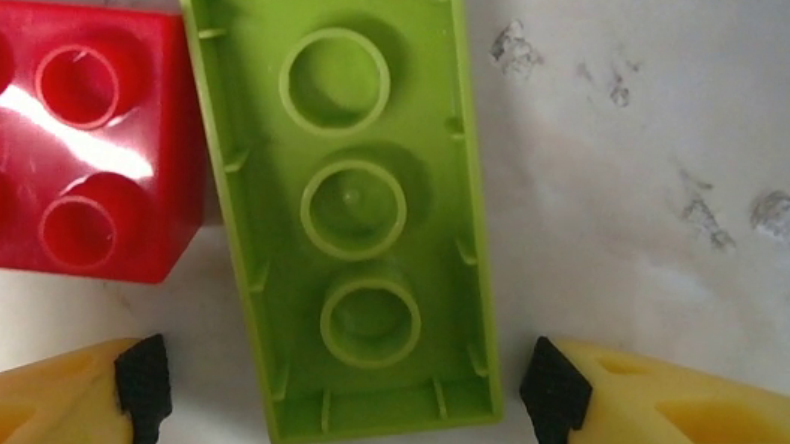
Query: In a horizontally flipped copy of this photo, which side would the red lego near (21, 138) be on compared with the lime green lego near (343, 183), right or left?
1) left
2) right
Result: 2) right
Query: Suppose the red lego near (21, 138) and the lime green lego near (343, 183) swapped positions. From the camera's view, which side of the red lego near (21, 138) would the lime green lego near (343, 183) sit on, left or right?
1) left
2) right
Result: 1) left
